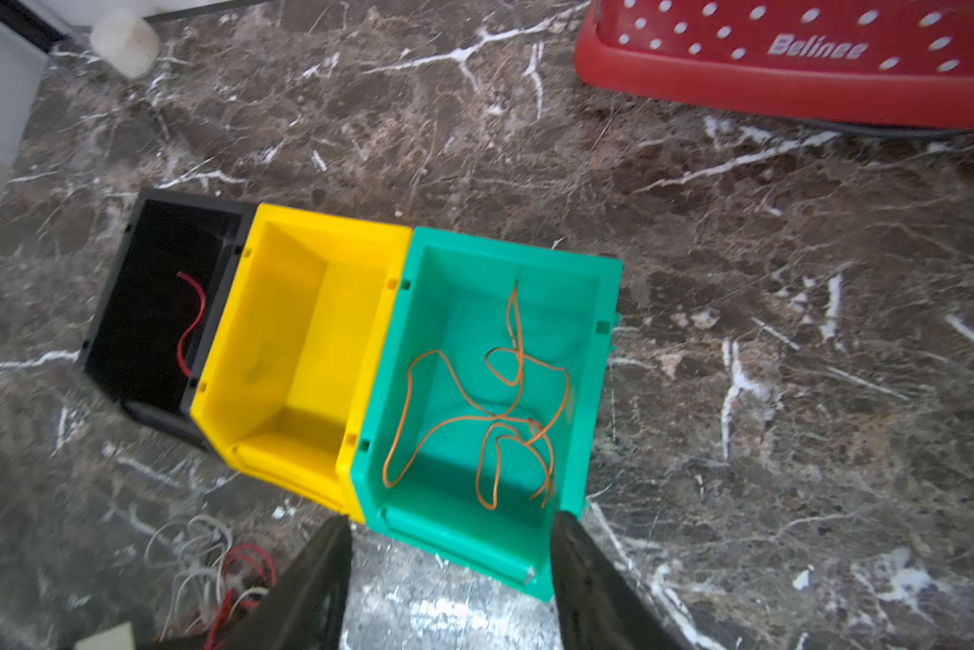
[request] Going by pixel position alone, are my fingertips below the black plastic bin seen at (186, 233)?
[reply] yes
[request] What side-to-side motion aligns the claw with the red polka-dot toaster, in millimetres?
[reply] 225 to the right
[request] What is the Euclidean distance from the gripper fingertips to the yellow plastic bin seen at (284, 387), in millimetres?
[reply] 252
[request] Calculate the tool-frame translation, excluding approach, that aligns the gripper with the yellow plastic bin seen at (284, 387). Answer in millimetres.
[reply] 139 to the left and 92 down
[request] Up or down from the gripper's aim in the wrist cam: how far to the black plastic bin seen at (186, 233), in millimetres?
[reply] 10 up
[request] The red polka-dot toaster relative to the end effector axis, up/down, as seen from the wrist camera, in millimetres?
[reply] 120 up
